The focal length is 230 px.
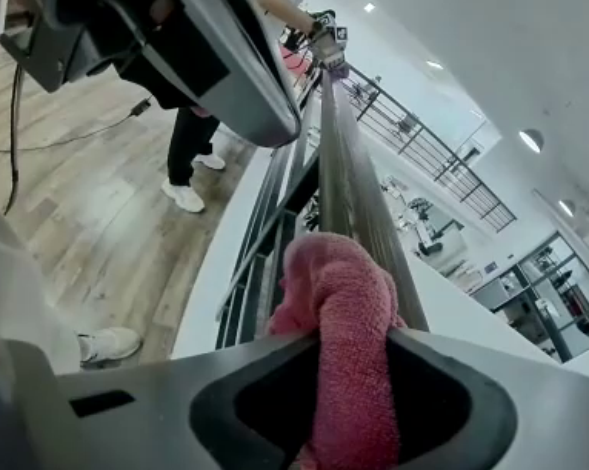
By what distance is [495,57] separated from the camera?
7.873ft

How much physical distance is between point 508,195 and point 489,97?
3.622 meters

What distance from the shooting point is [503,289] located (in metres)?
5.577

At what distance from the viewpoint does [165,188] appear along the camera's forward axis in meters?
1.431

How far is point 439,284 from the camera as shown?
1714 mm

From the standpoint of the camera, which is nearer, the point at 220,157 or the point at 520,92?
the point at 220,157

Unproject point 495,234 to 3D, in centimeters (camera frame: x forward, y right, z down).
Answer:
(608.4, 682.3, 11.1)

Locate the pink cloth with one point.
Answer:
(345,332)

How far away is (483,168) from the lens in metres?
4.696

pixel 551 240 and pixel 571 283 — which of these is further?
pixel 551 240

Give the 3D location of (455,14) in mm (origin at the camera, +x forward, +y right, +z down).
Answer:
(2191, 2373, -3623)

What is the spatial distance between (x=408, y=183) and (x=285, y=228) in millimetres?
5597

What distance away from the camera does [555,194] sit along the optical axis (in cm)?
414.6

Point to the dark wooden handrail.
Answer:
[345,171]

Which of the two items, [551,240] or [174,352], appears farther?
[551,240]

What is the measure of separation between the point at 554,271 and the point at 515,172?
10.658 ft

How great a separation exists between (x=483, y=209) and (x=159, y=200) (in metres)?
7.839

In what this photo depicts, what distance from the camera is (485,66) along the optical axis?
2708mm

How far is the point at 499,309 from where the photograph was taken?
216.43 inches
